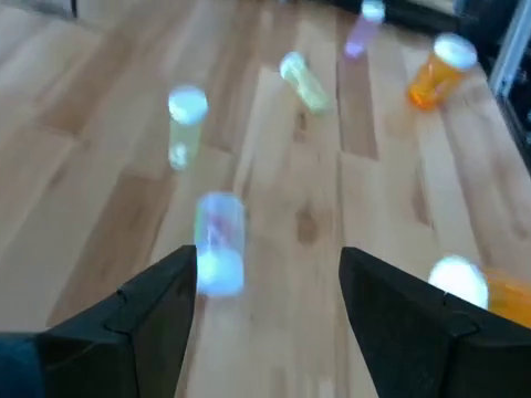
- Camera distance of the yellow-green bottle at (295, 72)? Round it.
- approx. 0.38 meters
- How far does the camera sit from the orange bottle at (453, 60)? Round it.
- approx. 0.38 meters
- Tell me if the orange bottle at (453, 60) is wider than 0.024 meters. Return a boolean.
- true
